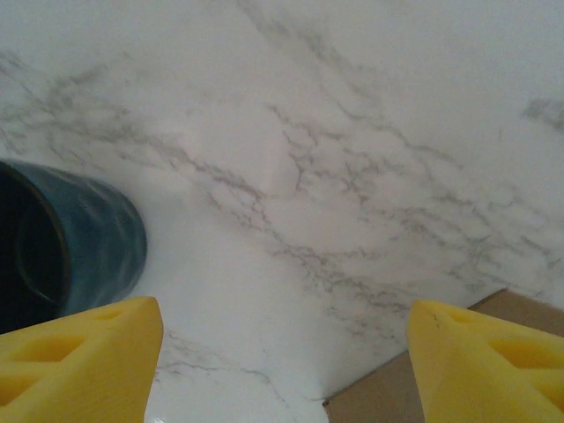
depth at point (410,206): 20.9 cm
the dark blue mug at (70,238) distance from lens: 12.8 cm
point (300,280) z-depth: 21.0 cm
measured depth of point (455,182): 20.9 cm
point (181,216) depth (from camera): 21.0 cm
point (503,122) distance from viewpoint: 20.8 cm
